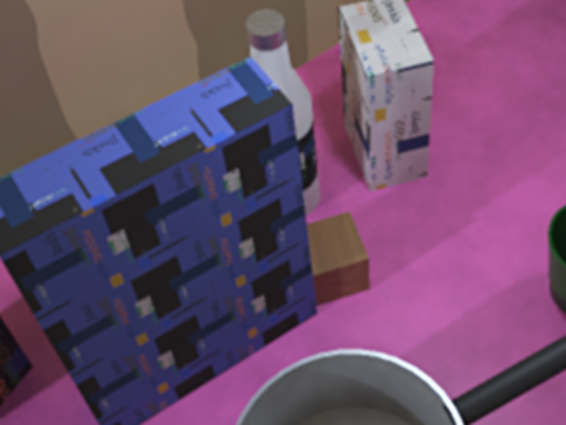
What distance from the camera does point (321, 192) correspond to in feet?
2.985

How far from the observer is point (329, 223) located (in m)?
0.824

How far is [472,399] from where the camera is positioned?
0.671 metres

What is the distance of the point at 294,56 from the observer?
1.155 m

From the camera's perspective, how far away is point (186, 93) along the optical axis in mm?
617

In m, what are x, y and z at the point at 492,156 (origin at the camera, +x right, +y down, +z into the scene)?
(0.211, -0.055, 0.916)

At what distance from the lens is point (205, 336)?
0.751m

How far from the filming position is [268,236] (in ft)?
2.297

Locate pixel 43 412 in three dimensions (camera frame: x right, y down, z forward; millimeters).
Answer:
(-194, 162, 807)

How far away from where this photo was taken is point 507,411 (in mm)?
765

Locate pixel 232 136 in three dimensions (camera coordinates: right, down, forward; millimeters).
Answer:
(-32, -49, 595)

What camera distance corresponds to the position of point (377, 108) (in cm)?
80.6
